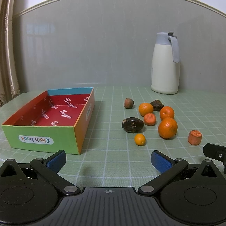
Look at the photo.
**Question:** Could you figure out which of the fruits @ 150,119 and the counter @ 109,156 is farther away? Answer in a sentence.
**Answer:** Of the fruits @ 150,119 and the counter @ 109,156, the more distant from the viewpoint is the fruits.

**Question:** Which lies at the greater depth: the box @ 39,138 or the spot at pixel 68,20? Answer in a sentence.
**Answer:** Between the spot at pixel 68,20 and the box @ 39,138, the one that lies farther from the camera is the spot at pixel 68,20.

**Question:** What's the z-distance of the tiny kumquat @ 139,139 from the camera in cm? Answer in a sentence.
**Answer:** The tiny kumquat @ 139,139 appears at a camera distance of 23.9cm.

**Question:** Is the separation between the spot at pixel 21,99 and the camera under 100cm?
**Answer:** Yes

**Question:** How far is the box @ 39,138 to the counter @ 109,156 in cm? Answer in a sentence.
**Answer:** The segment joining the box @ 39,138 and the counter @ 109,156 has a length of 12.7cm.

**Question:** Report the depth value at the spot at pixel 82,163. Give it in cm. Answer in a sentence.
**Answer:** Looking through the camera, the spot at pixel 82,163 is about 20.5cm away.

**Question:** Distance of the spot at pixel 45,111 from the lens in cm? Answer in a sentence.
**Answer:** The spot at pixel 45,111 lies at roughly 38.6cm from the camera.

